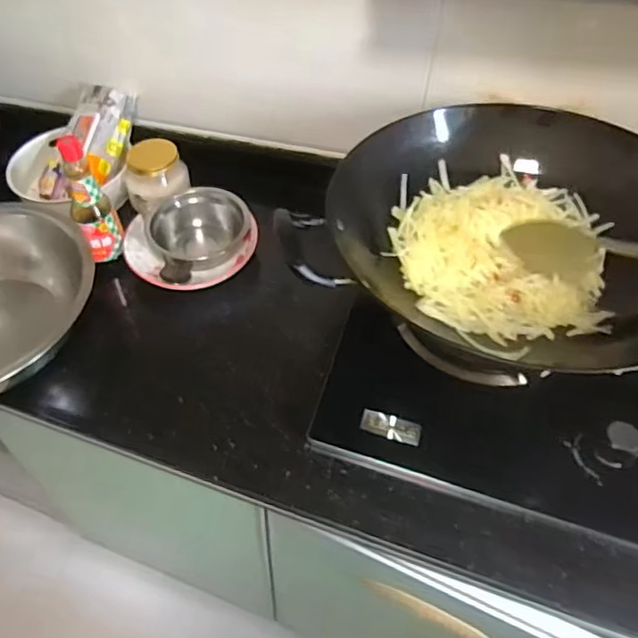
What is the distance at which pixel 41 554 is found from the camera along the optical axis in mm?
1389

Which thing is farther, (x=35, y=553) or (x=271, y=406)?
(x=35, y=553)

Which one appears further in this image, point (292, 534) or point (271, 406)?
point (292, 534)

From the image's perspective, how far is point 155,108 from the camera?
101.4 centimetres

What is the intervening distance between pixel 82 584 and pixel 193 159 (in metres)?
1.052

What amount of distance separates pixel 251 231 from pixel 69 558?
105.6 cm

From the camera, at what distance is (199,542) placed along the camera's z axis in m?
1.166

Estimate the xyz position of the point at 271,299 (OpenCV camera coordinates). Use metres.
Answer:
(-0.075, -0.031, 0.854)

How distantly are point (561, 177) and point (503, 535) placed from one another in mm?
459

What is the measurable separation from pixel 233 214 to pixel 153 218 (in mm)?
124

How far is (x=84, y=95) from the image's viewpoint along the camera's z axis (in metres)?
0.949

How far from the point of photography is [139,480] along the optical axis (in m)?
1.096

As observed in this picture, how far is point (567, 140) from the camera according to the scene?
788mm

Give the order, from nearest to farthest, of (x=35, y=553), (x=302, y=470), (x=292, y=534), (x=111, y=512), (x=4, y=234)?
(x=302, y=470), (x=4, y=234), (x=111, y=512), (x=292, y=534), (x=35, y=553)

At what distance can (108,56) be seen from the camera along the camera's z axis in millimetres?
955

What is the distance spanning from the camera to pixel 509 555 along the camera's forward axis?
2.136 ft

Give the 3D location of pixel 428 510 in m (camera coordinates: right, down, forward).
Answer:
(0.115, 0.209, 0.666)

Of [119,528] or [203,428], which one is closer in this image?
[203,428]

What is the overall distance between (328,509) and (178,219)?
0.475 metres

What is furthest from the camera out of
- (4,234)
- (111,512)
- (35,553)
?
(35,553)

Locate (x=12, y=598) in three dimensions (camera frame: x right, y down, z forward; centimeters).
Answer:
(-77.2, 69.9, 136.6)

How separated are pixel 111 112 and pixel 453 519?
0.781m

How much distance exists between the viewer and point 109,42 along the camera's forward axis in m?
0.944
